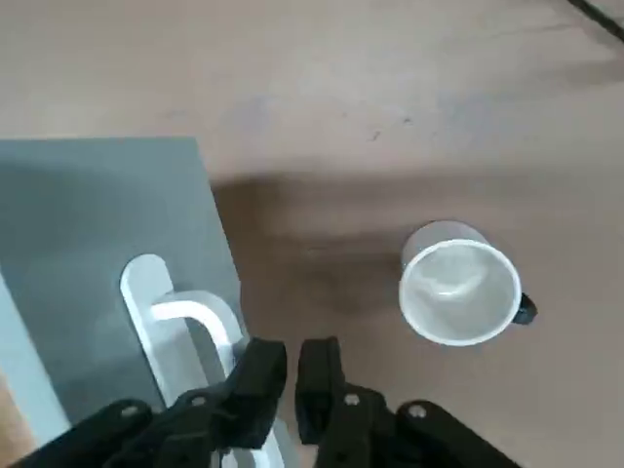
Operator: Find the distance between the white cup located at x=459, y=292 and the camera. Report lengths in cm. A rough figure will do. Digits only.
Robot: 39
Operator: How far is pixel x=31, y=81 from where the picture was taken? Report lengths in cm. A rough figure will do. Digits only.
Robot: 42
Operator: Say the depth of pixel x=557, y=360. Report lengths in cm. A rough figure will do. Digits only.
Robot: 39
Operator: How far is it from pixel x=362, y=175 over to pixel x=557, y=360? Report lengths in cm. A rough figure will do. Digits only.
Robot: 28
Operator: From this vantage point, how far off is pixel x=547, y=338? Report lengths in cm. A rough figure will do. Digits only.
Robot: 39
